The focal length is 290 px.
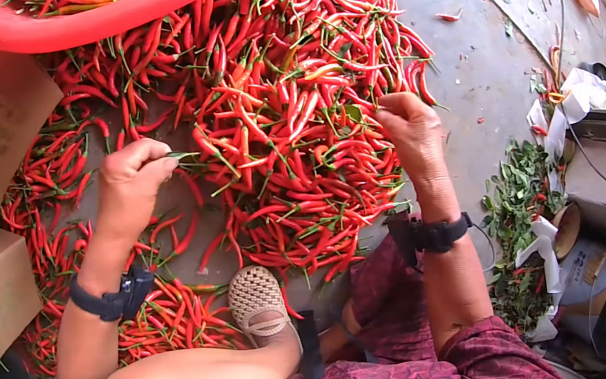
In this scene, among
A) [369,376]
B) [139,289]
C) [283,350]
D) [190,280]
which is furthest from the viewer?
[190,280]

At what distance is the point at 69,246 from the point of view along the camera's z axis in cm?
42.6

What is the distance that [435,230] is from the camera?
0.311 m

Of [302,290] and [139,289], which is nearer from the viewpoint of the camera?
[139,289]

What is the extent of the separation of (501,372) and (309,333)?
389 mm

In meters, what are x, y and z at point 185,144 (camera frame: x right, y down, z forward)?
(-0.186, -0.071, 0.435)

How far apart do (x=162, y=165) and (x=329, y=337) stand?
436 millimetres

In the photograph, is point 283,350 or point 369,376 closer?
point 369,376

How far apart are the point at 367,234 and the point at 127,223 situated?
0.388 meters

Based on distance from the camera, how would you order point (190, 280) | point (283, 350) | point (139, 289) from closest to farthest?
point (139, 289) < point (283, 350) < point (190, 280)

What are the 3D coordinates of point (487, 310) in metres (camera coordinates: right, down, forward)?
(0.224, 0.148, 0.282)

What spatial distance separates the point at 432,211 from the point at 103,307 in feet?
1.231

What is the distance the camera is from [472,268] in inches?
11.88

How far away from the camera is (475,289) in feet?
0.962

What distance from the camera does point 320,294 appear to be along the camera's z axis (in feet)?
1.663

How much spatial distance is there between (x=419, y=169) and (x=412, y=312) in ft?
0.742

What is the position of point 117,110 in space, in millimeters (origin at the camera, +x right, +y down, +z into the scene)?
(-308, -130, 400)

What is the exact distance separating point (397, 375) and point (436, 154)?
0.244 meters

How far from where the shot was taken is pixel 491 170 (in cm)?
54.0

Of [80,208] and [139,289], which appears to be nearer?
[139,289]

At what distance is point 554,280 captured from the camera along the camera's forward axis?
1.692ft

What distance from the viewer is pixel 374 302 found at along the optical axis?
0.424 meters

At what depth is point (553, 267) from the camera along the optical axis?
517mm
